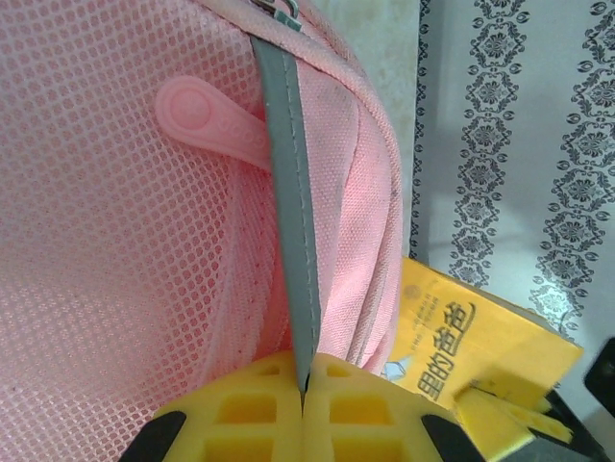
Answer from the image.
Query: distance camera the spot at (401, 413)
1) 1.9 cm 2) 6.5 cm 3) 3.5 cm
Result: 2) 6.5 cm
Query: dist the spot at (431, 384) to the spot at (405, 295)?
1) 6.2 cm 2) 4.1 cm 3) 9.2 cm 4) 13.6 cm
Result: 1) 6.2 cm
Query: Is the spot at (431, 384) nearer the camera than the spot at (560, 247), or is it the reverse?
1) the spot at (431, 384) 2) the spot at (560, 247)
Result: 1) the spot at (431, 384)
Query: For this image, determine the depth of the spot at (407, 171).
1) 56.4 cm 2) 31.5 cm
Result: 1) 56.4 cm
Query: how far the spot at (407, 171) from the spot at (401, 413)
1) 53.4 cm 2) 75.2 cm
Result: 1) 53.4 cm
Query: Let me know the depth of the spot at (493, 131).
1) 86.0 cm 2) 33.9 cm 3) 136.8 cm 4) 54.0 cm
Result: 4) 54.0 cm
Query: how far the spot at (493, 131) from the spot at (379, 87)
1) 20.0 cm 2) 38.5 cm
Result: 1) 20.0 cm
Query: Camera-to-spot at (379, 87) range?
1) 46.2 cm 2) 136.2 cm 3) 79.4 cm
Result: 1) 46.2 cm
